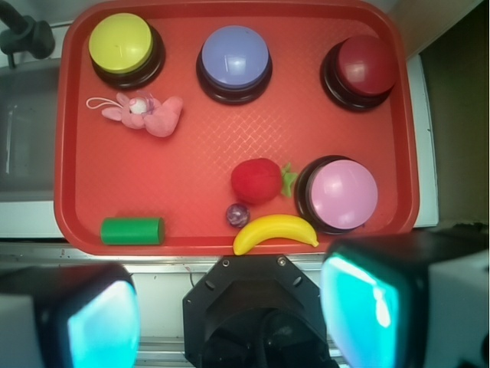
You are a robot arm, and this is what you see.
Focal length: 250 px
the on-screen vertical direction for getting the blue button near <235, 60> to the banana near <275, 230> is down
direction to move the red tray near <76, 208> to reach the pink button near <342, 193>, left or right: right
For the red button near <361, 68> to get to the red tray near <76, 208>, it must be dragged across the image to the left.
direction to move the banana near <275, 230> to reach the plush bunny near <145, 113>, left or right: left
